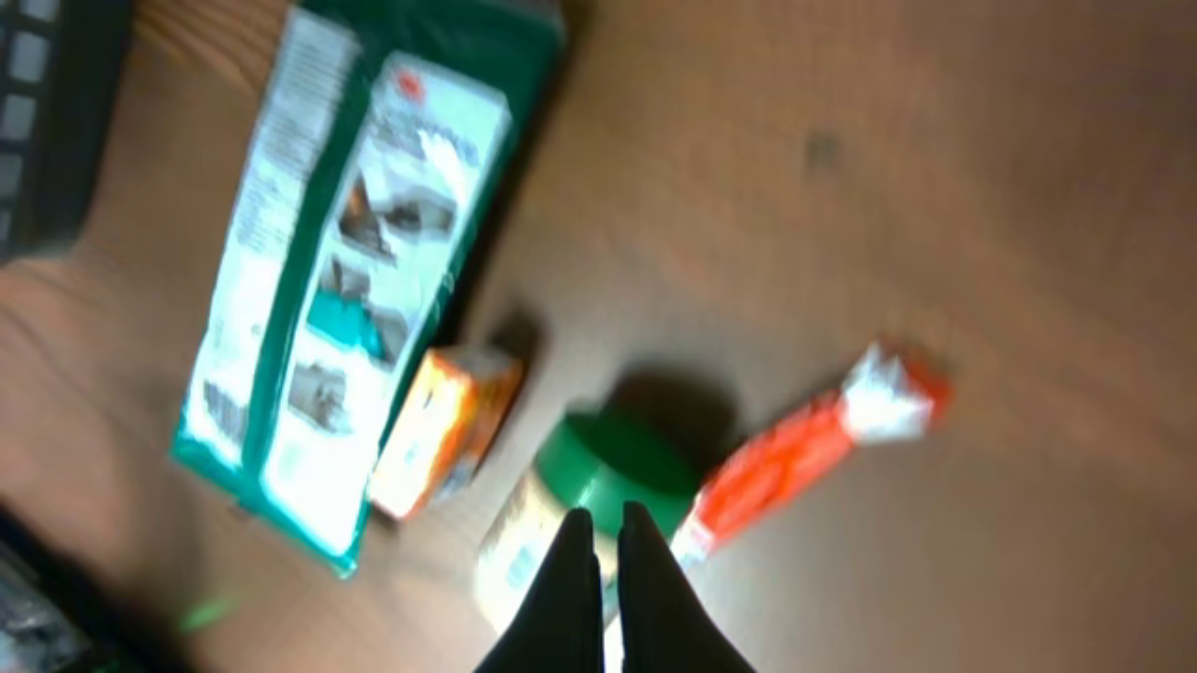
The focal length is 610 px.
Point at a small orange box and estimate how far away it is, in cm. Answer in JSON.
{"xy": [468, 376], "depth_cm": 26.7}
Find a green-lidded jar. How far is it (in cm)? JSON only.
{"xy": [605, 466], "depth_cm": 23.0}
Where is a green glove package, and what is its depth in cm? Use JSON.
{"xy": [408, 77], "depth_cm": 26.9}
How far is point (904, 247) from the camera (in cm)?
24.2
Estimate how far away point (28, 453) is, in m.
0.468
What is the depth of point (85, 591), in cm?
45.5
